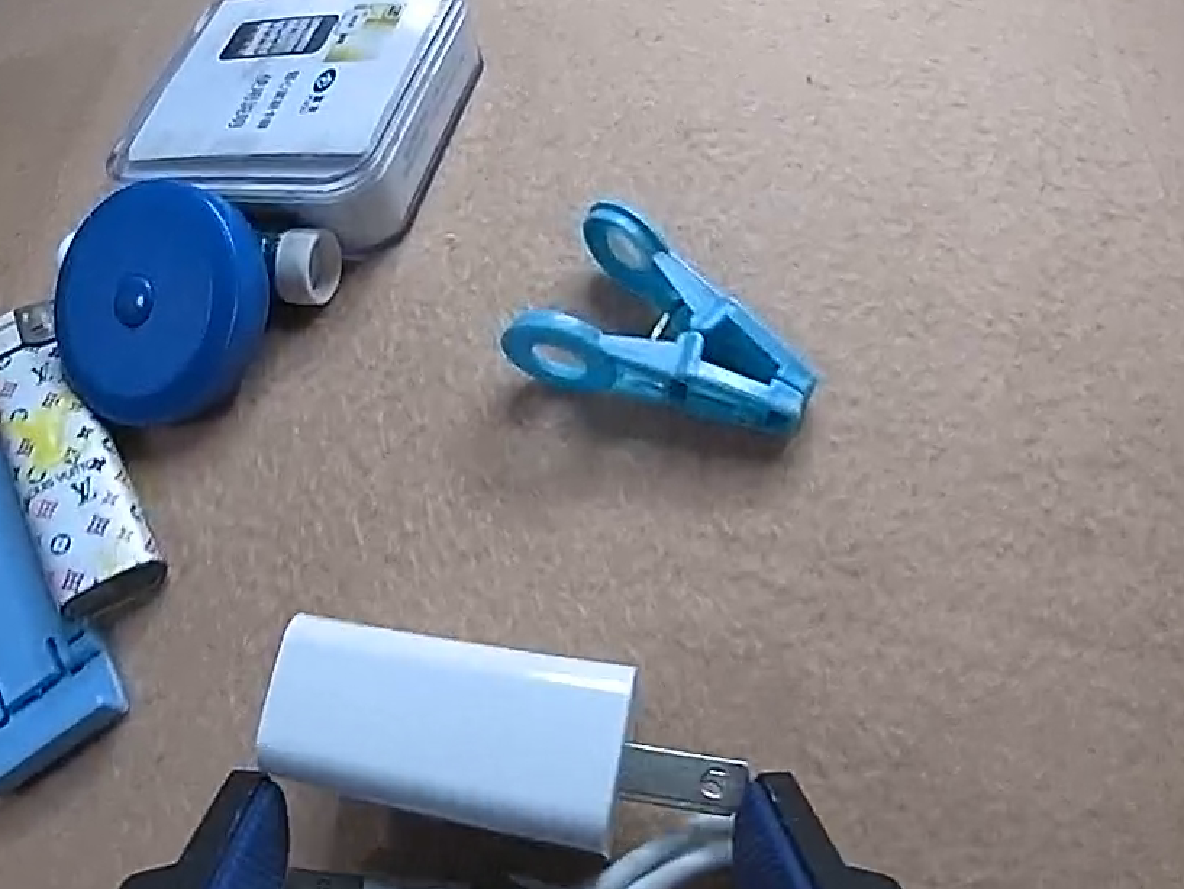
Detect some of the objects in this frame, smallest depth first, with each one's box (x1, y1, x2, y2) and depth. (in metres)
blue clothespin: [501, 200, 817, 434]; 0.145 m
blue tape measure: [54, 180, 270, 428]; 0.159 m

